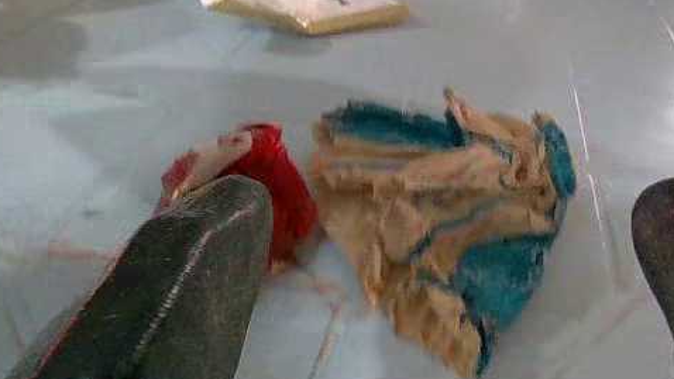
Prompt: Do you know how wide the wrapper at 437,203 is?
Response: Around 9.5 centimeters, I'd say.

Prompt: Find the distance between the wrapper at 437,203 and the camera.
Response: 20.7 centimeters.

